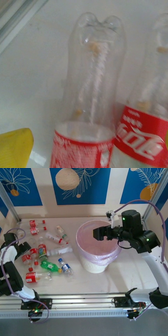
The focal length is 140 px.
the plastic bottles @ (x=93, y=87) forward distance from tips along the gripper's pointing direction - 0.083 m
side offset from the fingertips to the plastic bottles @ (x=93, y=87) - 0.006 m to the left
